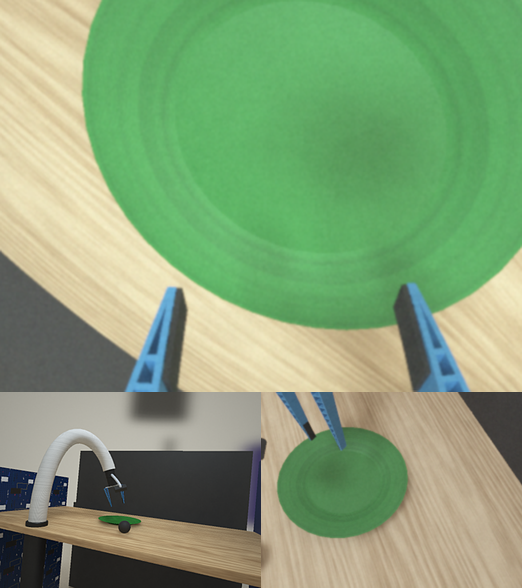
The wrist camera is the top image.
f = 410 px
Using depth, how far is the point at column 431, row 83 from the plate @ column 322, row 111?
0.055 metres.

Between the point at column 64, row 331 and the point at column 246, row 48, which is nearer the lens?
The point at column 246, row 48.

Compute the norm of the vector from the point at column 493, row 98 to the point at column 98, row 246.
0.302 metres.

